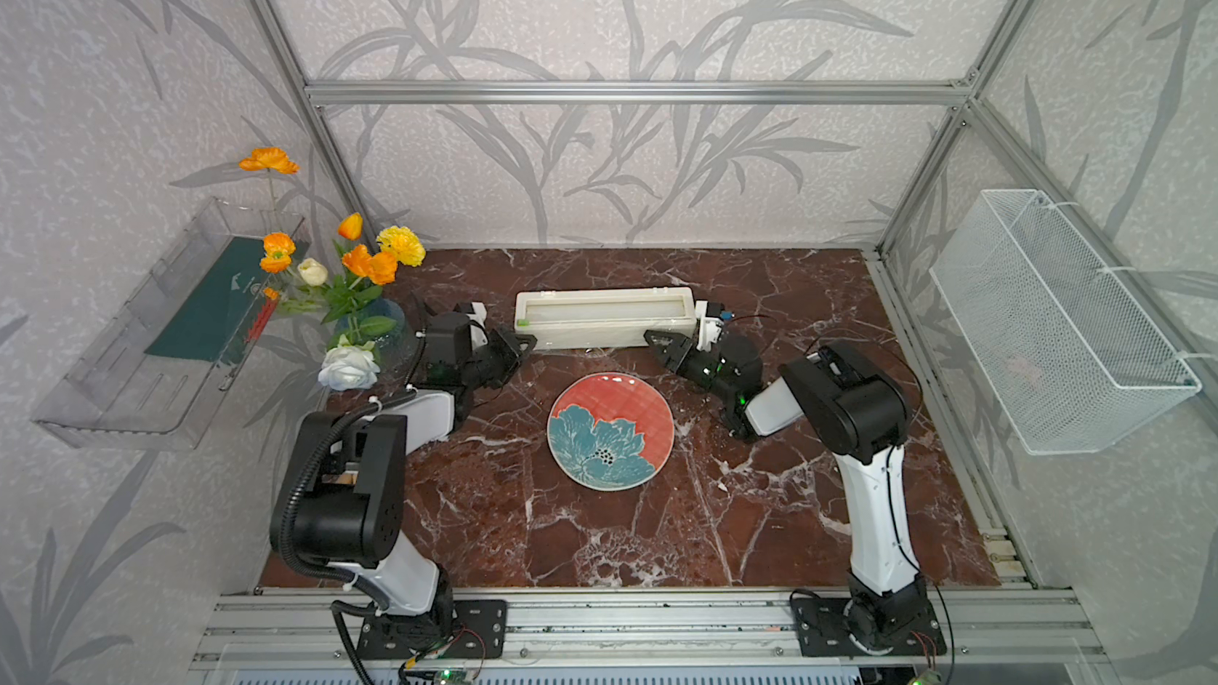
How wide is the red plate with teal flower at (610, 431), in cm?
21.7
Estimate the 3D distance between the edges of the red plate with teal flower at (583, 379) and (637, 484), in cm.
20.8
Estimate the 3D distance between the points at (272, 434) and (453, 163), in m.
0.596
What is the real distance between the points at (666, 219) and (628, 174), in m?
0.152
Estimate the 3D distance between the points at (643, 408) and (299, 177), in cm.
75.6
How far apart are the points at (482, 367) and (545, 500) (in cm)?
24.6
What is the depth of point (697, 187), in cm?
115.5
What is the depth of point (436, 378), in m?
0.741
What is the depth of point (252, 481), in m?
0.851
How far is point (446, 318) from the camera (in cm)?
77.5
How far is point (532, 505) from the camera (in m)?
0.866
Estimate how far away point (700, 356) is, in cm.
91.6
